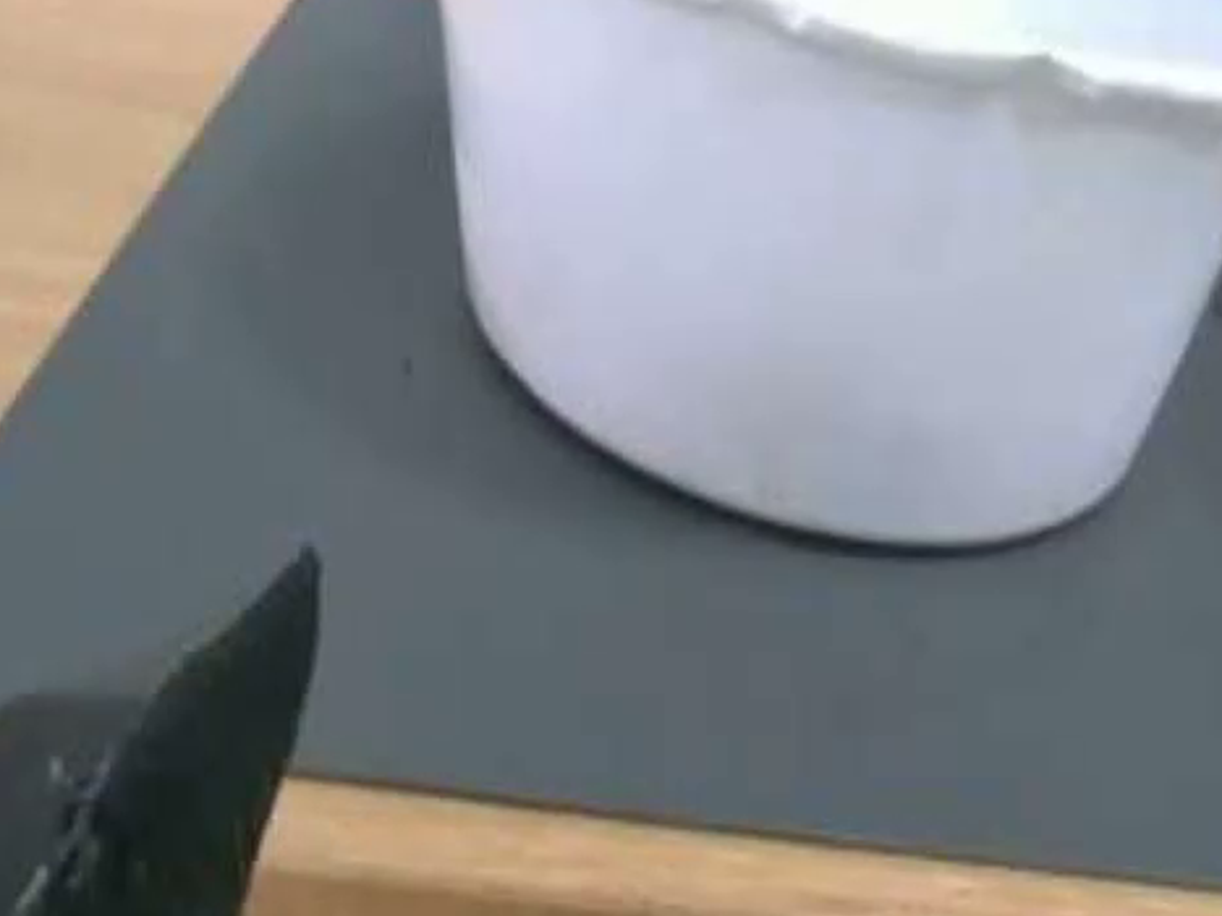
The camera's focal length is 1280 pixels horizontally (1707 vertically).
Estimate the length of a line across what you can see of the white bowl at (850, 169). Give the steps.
Real size ≈ 17.6 cm
Opposite edges: (448, 44), (1212, 283)
Apparent size = sqrt((1212 - 448)^2 + (283 - 44)^2) = 801 px
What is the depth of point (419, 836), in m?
0.22
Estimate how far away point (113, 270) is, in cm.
32.7
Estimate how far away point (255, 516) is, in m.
0.27
